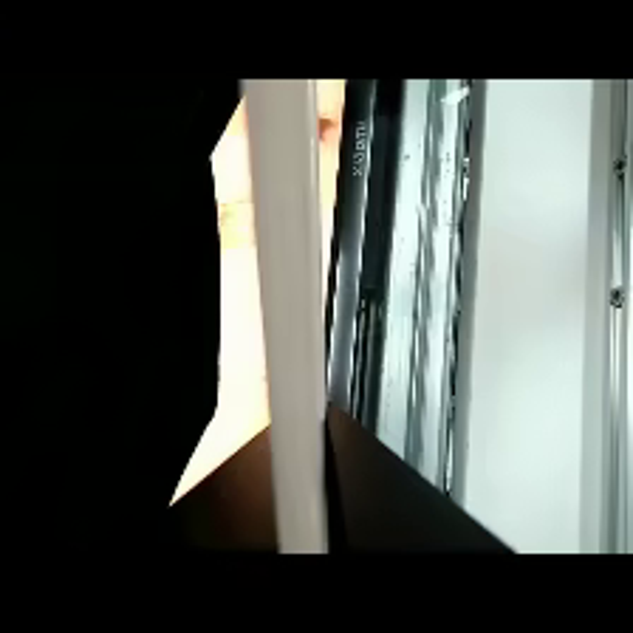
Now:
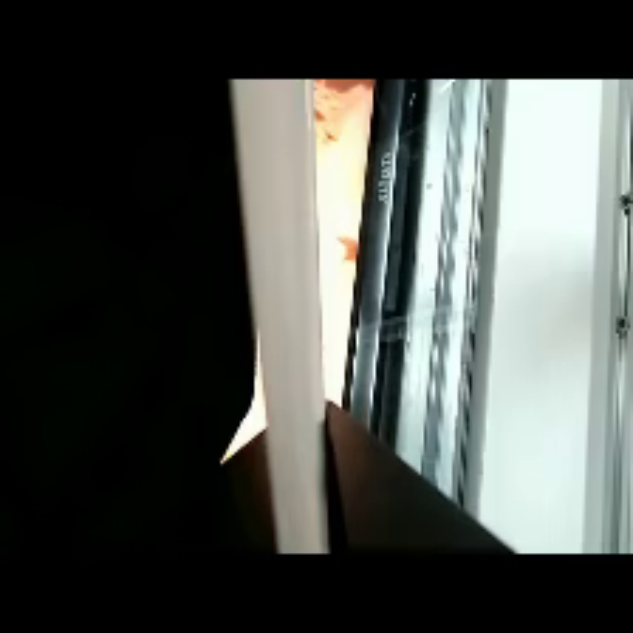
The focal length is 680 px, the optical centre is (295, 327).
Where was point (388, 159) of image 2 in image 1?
[363, 132]
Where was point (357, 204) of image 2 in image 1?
[331, 179]
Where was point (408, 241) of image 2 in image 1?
[386, 216]
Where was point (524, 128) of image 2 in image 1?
[508, 93]
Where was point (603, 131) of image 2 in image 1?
[594, 93]
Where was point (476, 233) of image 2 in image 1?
[458, 205]
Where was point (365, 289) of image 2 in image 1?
[342, 267]
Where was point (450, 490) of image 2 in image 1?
[435, 473]
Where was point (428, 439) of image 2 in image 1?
[410, 421]
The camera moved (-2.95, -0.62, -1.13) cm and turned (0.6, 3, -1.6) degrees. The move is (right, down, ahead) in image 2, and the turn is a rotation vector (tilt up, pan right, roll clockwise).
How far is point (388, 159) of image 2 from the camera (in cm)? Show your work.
Match in image 1: (363, 132)
Lens distortion: small
Corrected for the turn = (363, 132) rotated by (-0.6, -3, 1.6) degrees = (332, 142)
Shift in x = 332 - 388 = -56 px
Pixels from centre = 332 - 295 = 37 px
Depth = (focal length * move right - pixels from centre * move ahead) / shift = (680 * (-2.95) - 37 * (-1.13)) / (-56) = (-2006 - (-41.81)) / (-56) = -1964.19 / (-56) = 35.1 cm
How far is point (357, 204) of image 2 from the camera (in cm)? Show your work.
Match in image 1: (331, 179)
Lens distortion: small
Corrected for the turn = (331, 179) rotated by (-0.6, -3, 1.6) degrees = (299, 187)
Shift in x = 299 - 357 = -58 px
Pixels from centre = 299 - 295 = 4 px
Depth = (focal length * move right - pixels from centre * move ahead) / shift = (680 * (-2.95) - 4 * (-1.13)) / (-58) = (-2006 - (-4.52)) / (-58) = -2001.48 / (-58) = 34.5 cm
